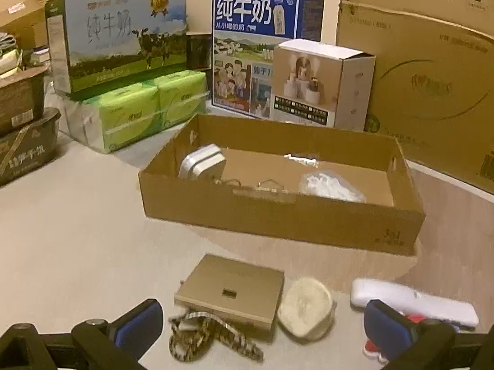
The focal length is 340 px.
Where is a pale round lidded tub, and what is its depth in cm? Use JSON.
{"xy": [306, 308], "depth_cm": 27.8}
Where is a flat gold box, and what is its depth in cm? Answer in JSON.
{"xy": [230, 292], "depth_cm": 29.3}
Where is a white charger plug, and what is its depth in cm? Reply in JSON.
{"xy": [201, 161], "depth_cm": 41.3}
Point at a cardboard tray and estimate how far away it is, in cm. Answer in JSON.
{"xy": [282, 218], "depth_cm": 37.3}
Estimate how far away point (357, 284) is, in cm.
32.3
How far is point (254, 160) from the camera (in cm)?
53.7
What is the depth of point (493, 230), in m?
0.431
